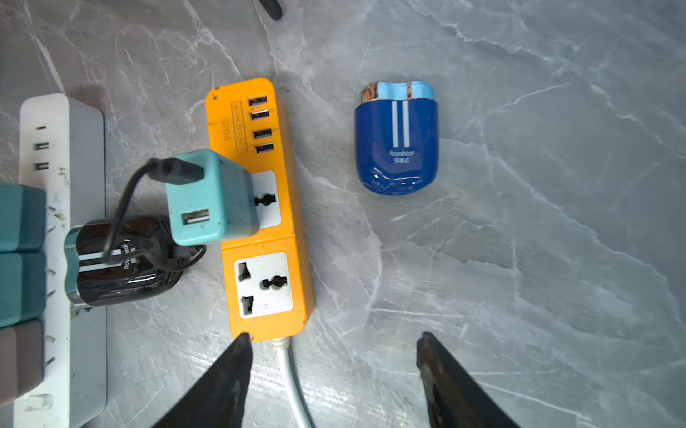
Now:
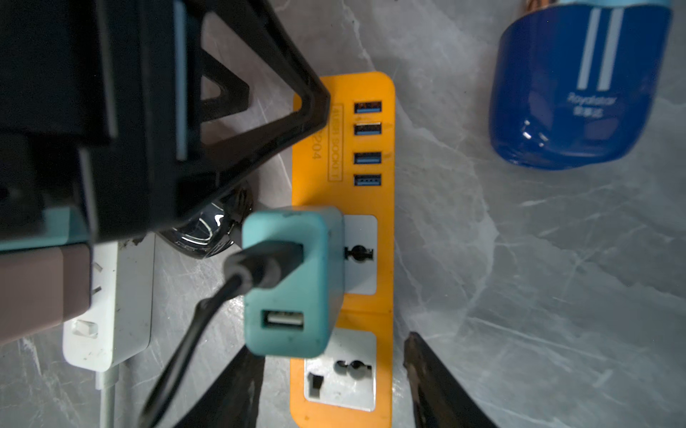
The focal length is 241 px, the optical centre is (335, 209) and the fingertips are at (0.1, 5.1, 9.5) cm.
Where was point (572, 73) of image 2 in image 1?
[389, 138]
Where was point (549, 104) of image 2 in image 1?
[382, 156]
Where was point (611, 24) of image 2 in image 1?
[403, 109]
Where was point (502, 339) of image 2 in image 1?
[397, 319]
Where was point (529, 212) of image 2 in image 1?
[397, 224]
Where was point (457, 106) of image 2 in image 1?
[340, 159]
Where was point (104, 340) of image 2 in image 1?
[59, 407]
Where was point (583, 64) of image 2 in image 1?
[394, 133]
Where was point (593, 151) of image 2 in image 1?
[417, 178]
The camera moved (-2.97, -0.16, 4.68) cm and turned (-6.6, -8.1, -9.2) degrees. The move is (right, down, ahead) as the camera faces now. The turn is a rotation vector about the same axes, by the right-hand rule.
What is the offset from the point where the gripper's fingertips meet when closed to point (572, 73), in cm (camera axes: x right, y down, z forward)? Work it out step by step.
Same point in image 1: (389, 138)
Lens distortion: small
Corrected for the turn = (389, 138) rotated by (6.6, 8.1, 9.2) degrees = (443, 116)
Parallax in x = 443 - 572 = -129 px
Pixels from centre = 443 - 335 = 108 px
Depth = (focal length × move right - pixels from centre × move ahead) / parallax = (241 × (-2.97) - 108 × 4.68) / (-129) = (-715.77 - 505.44) / (-129) = -1221.21 / (-129) = 9.5 cm
Right of the camera ≈ 9.4 cm
Down from the camera ≈ -5.0 cm
From the fingertips = (right, down, depth) - fingertips = (9.4, -5.0, 9.5) - (0.1, 5.1, 9.5) = (9.3, -10.1, 0.0) cm
Would the fingertips close on that exact spot? no
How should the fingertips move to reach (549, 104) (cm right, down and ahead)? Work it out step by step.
Same point in image 1: (382, 156)
Lens distortion: small
Corrected for the turn = (382, 156) rotated by (6.6, 8.1, 9.2) degrees = (432, 135)
Parallax in x = 432 - 549 = -117 px
Pixels from centre = 432 - 335 = 97 px
Depth = (focal length × move right - pixels from centre × move ahead) / parallax = (241 × (-2.97) - 97 × 4.68) / (-117) = (-715.77 - 453.96) / (-117) = -1169.73 / (-117) = 10.0 cm
Right of the camera ≈ 9.0 cm
Down from the camera ≈ -4.1 cm
From the fingertips = (right, down, depth) - fingertips = (9.0, -4.1, 10.0) - (0.1, 5.1, 9.5) = (8.9, -9.2, 0.5) cm
Would the fingertips close on that exact spot? no
